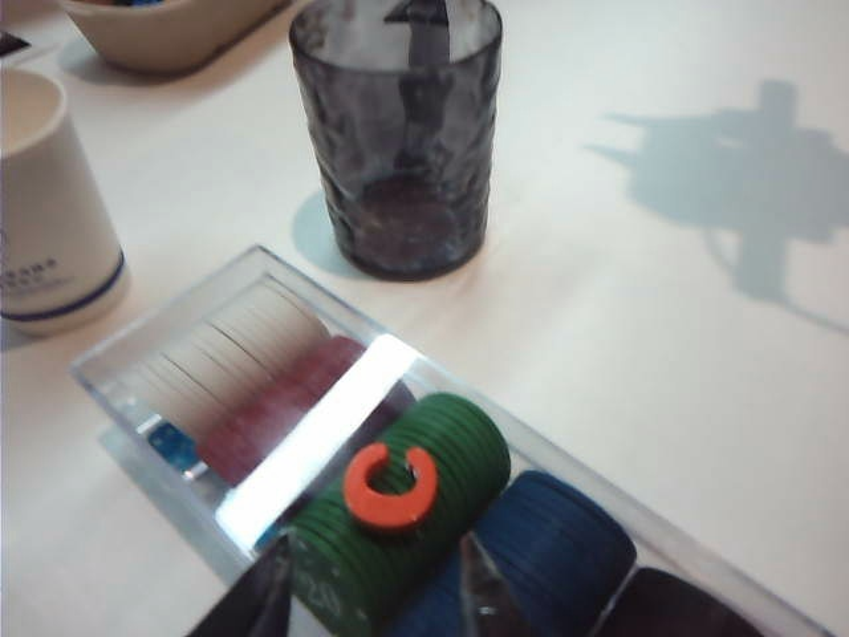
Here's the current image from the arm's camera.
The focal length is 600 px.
**Question:** In a horizontally flipped copy of this photo, is the white paper cup at (63, 272) to the left or right of the dark textured mug at (402, 129)?
**Answer:** Right

**Question:** If this photo were mirrored left-to-right, would the dark textured mug at (402, 129) then appear to the right of the white paper cup at (63, 272)?
**Answer:** No

